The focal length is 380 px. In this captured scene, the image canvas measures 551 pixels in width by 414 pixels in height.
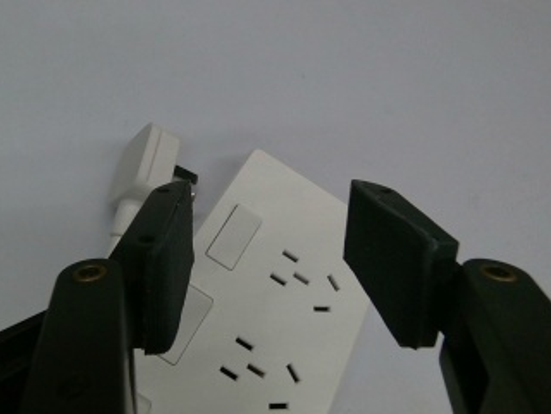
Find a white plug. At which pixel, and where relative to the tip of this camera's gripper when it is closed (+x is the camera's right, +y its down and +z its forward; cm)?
(145, 161), offset (-5.7, -2.2, 4.7)

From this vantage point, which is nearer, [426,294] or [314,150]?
[426,294]

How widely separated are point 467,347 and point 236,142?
16.9 cm

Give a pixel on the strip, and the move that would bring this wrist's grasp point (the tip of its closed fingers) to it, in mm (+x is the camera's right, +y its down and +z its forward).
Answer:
[284, 292], offset (3, 36, 54)

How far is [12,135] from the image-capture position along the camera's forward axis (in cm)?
17.8

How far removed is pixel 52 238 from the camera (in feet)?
0.544

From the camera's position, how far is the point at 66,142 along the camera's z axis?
0.185 meters

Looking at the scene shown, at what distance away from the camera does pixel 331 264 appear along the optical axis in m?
0.179

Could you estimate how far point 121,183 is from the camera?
0.550 feet

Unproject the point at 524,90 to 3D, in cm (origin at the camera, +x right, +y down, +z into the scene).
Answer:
(20.3, -9.5, 32.2)

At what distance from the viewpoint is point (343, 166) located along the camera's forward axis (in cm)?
23.5

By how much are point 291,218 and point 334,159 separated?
0.069m

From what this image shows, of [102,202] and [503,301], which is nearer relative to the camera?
[503,301]

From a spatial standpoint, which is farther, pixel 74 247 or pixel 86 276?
pixel 74 247

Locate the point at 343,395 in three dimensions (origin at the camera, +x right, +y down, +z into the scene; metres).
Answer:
(0.032, 0.090, 0.181)

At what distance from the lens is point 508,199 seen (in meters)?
0.268

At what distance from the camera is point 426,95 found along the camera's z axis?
0.929 ft

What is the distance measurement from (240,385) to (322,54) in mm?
221

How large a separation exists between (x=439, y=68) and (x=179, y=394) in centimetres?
29.1
